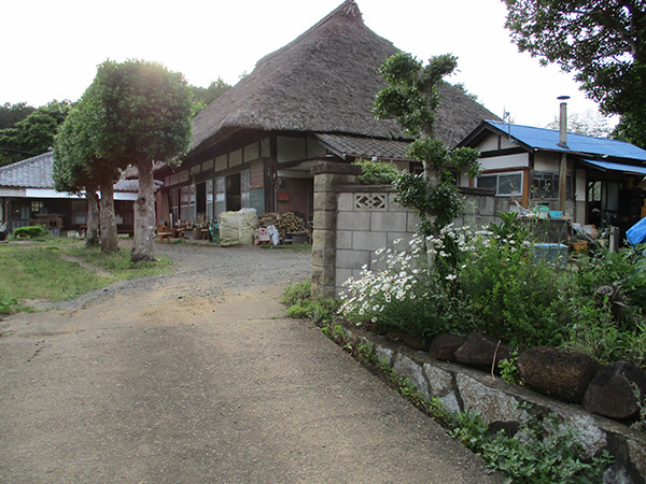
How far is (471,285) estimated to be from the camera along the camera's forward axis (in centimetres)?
318

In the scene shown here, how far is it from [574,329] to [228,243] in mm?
11398

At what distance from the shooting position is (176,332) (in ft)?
14.1

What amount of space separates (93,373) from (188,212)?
17741 millimetres

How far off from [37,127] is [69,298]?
28.9 meters

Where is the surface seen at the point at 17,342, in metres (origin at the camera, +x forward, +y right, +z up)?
(4.11, -2.85, -0.94)

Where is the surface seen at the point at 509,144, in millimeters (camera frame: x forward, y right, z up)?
(11430, 4864, 2537)

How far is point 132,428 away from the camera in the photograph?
2684mm

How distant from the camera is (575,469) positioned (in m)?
2.11

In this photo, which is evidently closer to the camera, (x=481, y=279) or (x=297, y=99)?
(x=481, y=279)

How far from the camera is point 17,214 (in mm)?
23172

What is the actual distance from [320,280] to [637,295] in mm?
2889

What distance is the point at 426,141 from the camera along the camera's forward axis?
364cm

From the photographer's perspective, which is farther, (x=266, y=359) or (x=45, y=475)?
(x=266, y=359)

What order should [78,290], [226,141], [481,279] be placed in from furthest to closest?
[226,141], [78,290], [481,279]

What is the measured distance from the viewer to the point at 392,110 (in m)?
3.90

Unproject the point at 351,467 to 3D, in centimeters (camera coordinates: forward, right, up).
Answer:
(240, 16, -123)

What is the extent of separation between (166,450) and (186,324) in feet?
7.15

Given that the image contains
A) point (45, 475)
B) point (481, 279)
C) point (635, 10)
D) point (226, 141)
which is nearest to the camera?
point (45, 475)

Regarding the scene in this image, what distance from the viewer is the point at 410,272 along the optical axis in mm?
3947

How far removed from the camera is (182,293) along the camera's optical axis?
245 inches

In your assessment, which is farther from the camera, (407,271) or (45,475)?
(407,271)

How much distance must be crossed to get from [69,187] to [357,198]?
43.5ft
